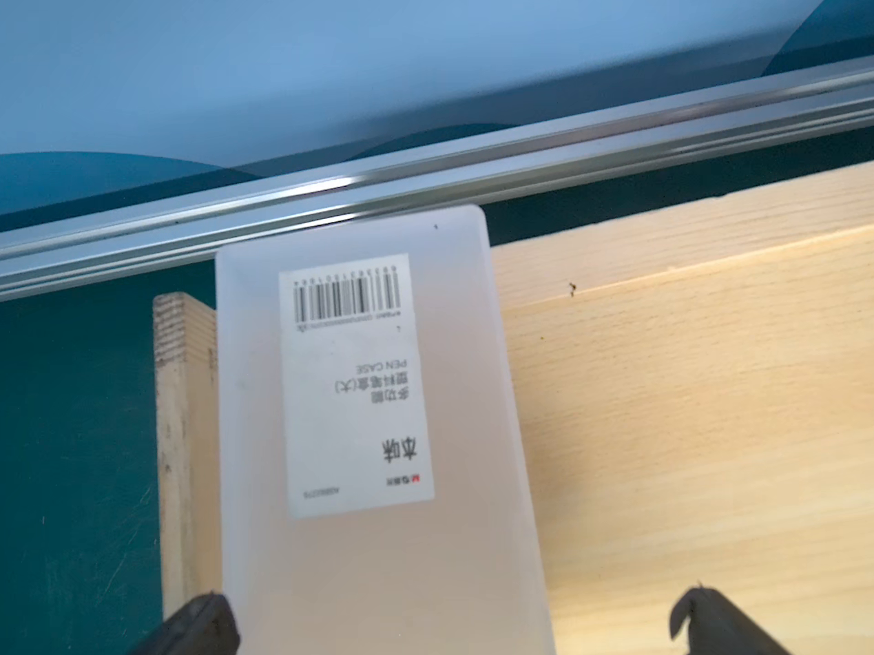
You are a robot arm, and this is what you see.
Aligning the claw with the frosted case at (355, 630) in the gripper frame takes 2.2 cm left and 0.7 cm down.
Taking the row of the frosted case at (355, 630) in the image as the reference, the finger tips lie above it.
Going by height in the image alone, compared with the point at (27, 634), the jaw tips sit higher.
